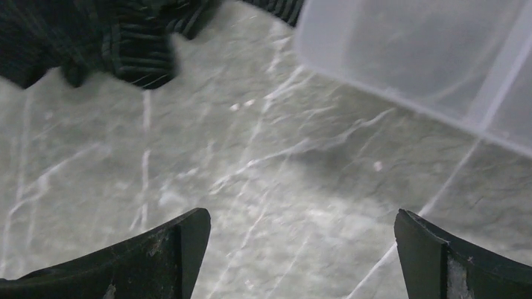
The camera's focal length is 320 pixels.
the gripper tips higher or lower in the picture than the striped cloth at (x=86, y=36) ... lower
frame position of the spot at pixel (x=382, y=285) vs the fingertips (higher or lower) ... lower
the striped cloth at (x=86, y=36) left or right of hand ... left
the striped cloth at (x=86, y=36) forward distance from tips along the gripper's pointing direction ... 0.094 meters
